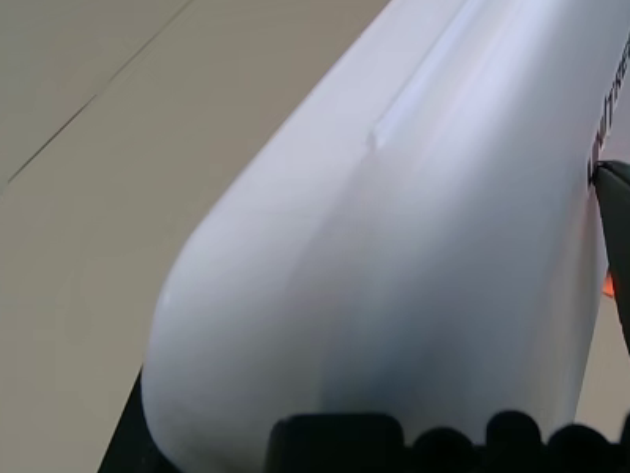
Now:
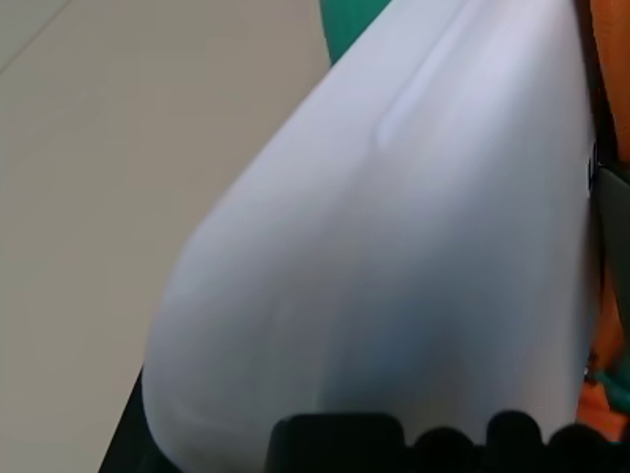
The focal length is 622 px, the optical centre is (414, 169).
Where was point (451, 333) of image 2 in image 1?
on the gripper
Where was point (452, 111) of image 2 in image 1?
moved
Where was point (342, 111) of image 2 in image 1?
moved
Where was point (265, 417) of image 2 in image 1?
on the gripper
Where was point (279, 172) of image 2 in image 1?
moved
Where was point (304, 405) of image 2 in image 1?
on the gripper
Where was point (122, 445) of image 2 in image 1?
on the gripper
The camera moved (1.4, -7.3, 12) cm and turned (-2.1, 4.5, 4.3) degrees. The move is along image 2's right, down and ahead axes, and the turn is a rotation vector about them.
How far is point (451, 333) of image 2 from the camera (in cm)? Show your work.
Match in image 1: it moves with the camera, so can't triangulate
Estimated depth ~ 7.7 cm
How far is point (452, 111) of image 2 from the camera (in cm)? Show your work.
Match in image 1: it moved, so can't triangulate
Estimated depth ~ 8.6 cm
